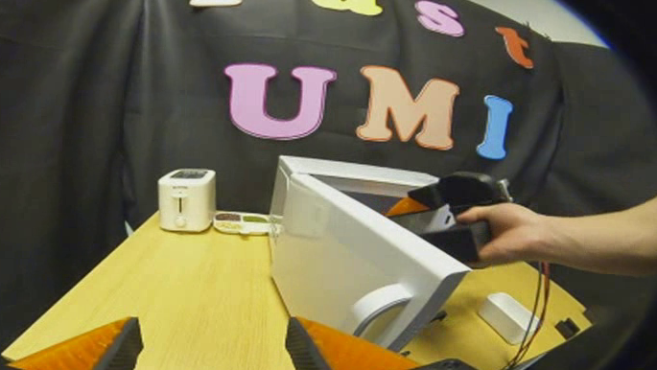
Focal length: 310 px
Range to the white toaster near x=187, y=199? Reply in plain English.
That's 0.627m.
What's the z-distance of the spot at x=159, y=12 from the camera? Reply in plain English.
Roughly 0.673m from the viewpoint.
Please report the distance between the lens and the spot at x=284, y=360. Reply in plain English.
Roughly 0.316m from the viewpoint.
